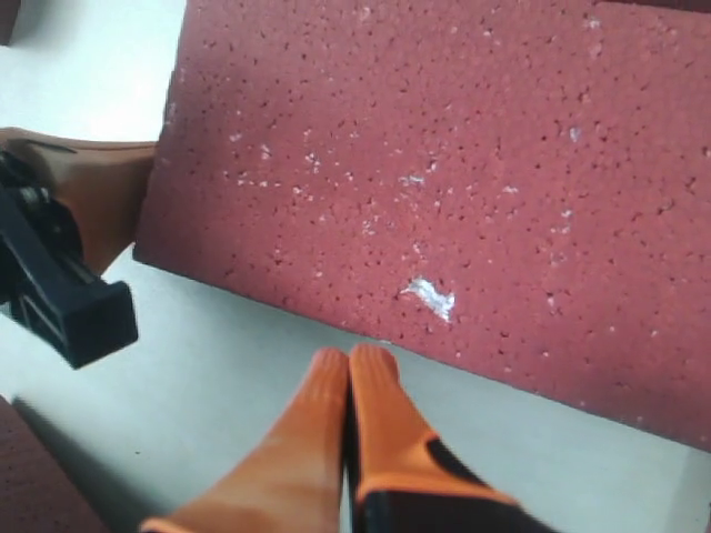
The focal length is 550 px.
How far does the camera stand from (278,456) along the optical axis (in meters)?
0.075

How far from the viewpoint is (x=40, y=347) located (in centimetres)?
29.1

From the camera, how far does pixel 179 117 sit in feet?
0.647

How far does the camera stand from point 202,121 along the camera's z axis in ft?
0.639

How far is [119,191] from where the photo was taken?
0.199m

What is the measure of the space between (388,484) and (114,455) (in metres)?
0.251

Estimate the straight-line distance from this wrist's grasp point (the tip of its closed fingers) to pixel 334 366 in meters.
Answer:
0.018

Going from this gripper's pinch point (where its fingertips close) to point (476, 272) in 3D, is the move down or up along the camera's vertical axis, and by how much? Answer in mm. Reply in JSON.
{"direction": "up", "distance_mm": 23}

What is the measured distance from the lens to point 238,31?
19.0cm

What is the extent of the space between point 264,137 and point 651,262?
0.412 feet

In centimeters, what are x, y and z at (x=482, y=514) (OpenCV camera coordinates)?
(1.5, 3.1, 6.3)

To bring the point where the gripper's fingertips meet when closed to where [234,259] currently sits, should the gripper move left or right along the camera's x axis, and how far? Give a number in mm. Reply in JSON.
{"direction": "left", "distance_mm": 41}

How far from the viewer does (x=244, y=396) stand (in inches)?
9.90

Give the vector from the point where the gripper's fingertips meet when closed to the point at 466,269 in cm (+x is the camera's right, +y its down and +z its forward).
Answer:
(3.5, -2.4, 4.9)

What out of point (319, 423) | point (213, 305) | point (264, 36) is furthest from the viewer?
point (213, 305)

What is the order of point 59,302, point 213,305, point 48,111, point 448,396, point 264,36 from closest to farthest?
point 59,302 → point 264,36 → point 448,396 → point 213,305 → point 48,111

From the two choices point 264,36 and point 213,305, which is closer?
point 264,36

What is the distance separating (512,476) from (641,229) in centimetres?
11.3

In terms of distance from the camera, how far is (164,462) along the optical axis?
0.870ft

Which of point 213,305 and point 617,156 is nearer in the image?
point 617,156

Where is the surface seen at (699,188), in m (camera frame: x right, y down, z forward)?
(0.094, -0.015, 0.150)

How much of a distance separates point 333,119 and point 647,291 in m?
0.107

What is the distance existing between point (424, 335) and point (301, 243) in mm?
51

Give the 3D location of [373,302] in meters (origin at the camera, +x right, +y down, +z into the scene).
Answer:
(0.007, 0.020, 0.178)

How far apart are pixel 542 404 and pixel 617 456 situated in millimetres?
30

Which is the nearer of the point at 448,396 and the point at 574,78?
the point at 574,78

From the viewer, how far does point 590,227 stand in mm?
159
